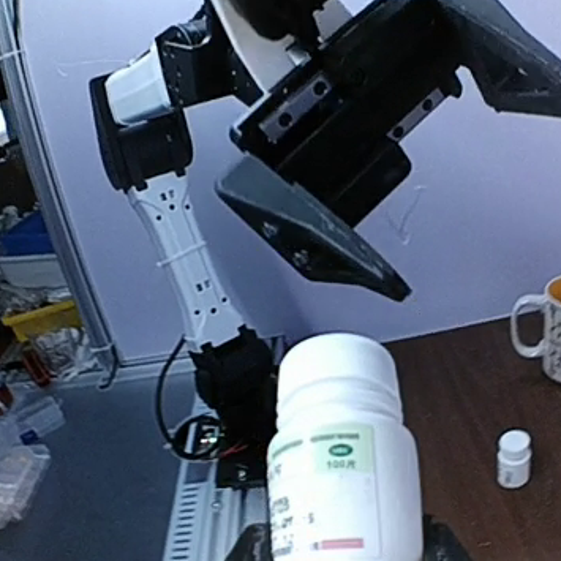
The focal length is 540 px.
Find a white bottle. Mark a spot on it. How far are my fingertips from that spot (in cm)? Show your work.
Where the fingertips would meet: at (348, 546), depth ≈ 9.2 cm
White bottle: at (343, 470), depth ≈ 8.5 cm
Forward = object depth - fingertip depth = 8.5 - 9.2 = -0.7 cm
Right of the fingertips ≈ -0.1 cm
Down from the fingertips ≈ -2.0 cm
Straight-line distance = √(forward² + right² + down²) = √((-0.7)² + (-0.1)² + (-2.0)²) = 2.1 cm
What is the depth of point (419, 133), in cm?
74.3
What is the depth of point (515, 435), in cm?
49.9
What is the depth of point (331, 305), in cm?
84.1
